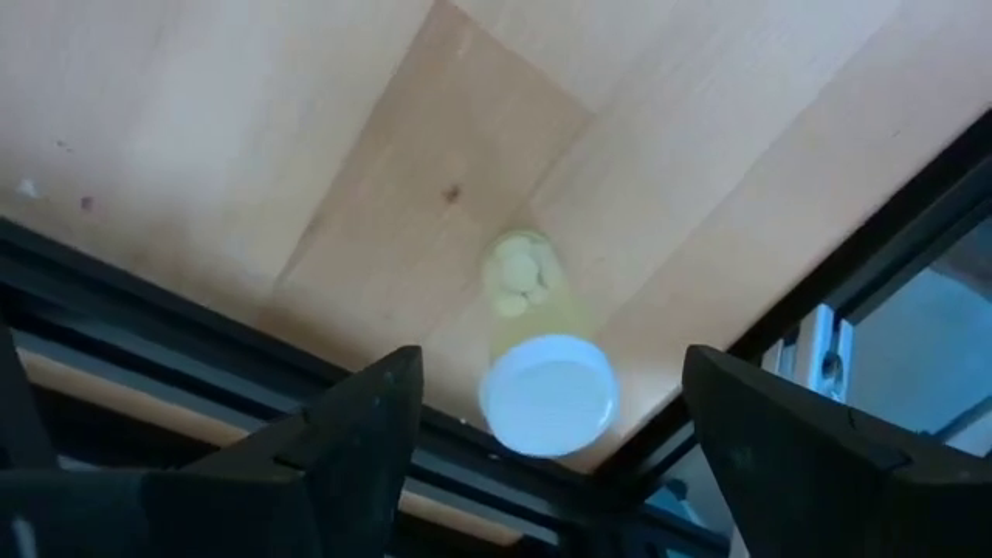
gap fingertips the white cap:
1 cm
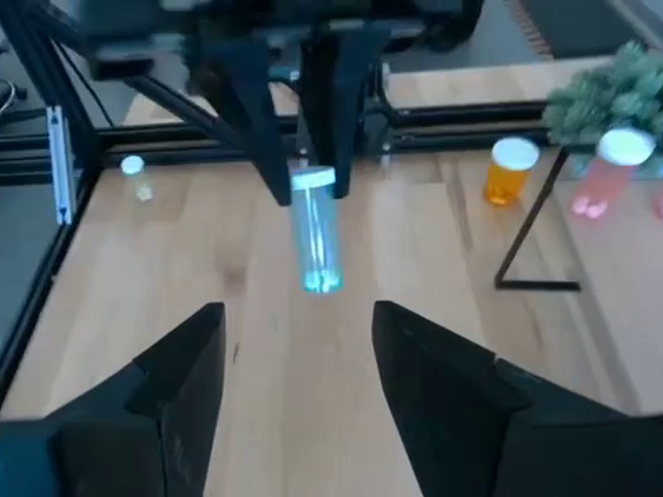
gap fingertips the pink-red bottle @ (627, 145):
28 cm
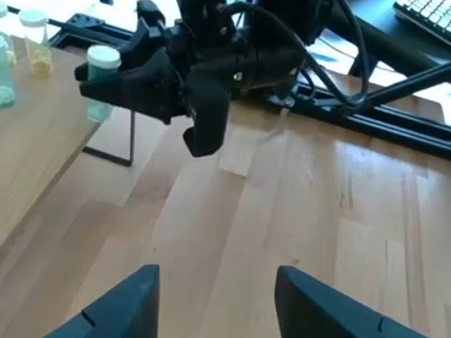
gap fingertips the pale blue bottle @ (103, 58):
28 cm
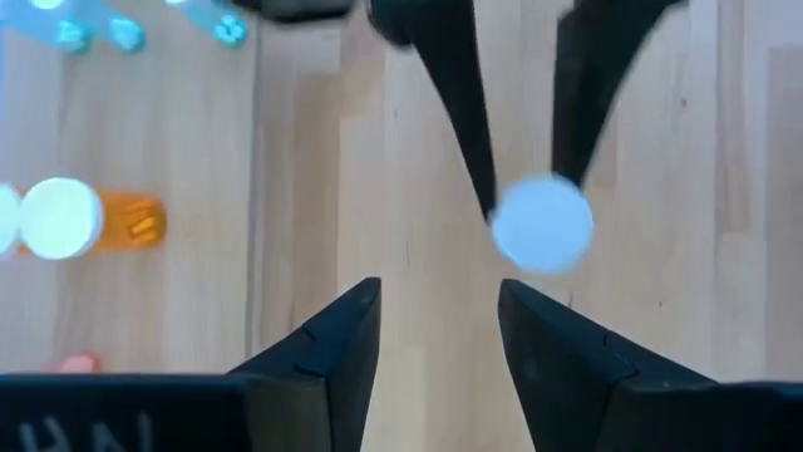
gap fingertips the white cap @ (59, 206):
24 cm
